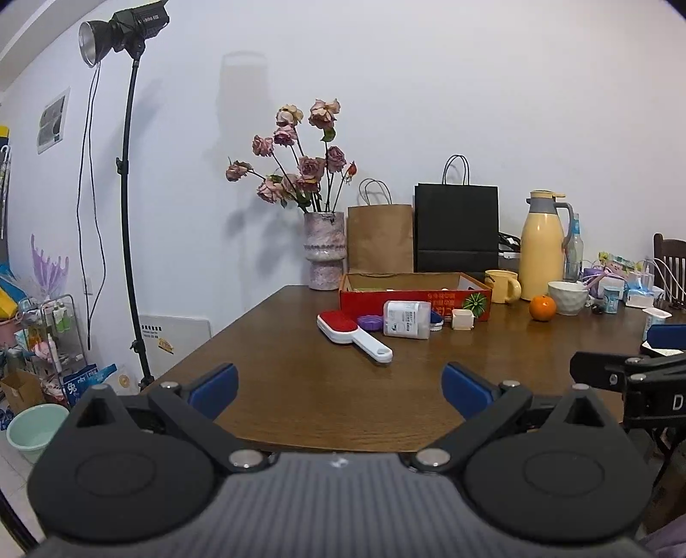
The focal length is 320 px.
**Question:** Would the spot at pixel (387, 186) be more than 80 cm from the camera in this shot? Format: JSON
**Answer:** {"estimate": true}

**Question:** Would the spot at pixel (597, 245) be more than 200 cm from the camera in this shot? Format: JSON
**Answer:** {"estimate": false}

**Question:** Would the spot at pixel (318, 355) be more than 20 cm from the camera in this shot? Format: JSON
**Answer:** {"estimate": true}

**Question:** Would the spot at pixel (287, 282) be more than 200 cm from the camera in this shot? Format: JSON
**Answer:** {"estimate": false}

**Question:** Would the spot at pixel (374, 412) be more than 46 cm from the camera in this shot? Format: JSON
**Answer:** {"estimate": false}

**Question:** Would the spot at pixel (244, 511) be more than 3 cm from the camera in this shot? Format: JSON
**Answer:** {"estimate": true}

